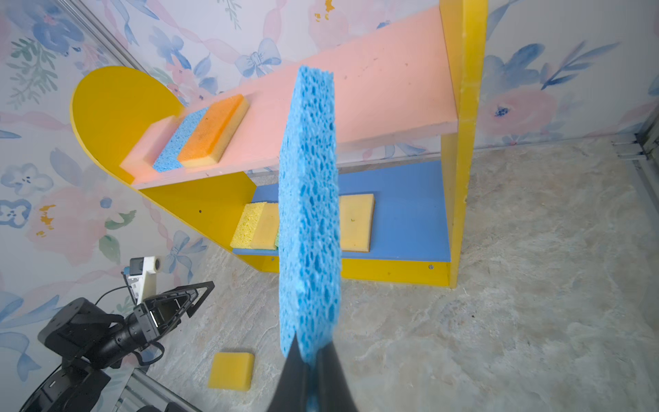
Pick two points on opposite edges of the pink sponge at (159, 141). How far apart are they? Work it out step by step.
Real span ≈ 12.2 cm
Endpoints: (133, 176), (178, 117)
Apparent span = sqrt((178 - 133)^2 + (176 - 117)^2) = 74 px
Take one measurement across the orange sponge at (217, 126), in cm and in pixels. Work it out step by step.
Real span ≈ 12.3 cm
Endpoints: (192, 167), (238, 94)
Apparent span = sqrt((238 - 192)^2 + (167 - 94)^2) = 86 px
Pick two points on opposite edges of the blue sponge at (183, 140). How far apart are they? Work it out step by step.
Real span ≈ 12.4 cm
Endpoints: (164, 171), (206, 107)
Apparent span = sqrt((206 - 164)^2 + (171 - 107)^2) = 77 px
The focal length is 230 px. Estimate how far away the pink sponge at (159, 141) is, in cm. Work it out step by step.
Depth = focal length * real span / apparent span = 230 * 12.2 / 74 = 37.9 cm
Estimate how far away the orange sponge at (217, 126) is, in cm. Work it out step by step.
Depth = focal length * real span / apparent span = 230 * 12.3 / 86 = 32.9 cm
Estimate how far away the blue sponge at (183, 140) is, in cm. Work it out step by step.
Depth = focal length * real span / apparent span = 230 * 12.4 / 77 = 37.0 cm
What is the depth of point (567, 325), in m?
0.38
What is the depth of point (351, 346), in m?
0.49
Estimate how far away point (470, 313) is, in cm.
43.9
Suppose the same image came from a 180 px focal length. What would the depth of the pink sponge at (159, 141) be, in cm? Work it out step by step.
Depth = focal length * real span / apparent span = 180 * 12.2 / 74 = 29.7 cm
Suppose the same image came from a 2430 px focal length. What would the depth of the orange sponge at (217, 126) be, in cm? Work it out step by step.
Depth = focal length * real span / apparent span = 2430 * 12.3 / 86 = 347.5 cm
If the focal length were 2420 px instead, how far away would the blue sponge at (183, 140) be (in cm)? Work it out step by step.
Depth = focal length * real span / apparent span = 2420 * 12.4 / 77 = 389.7 cm
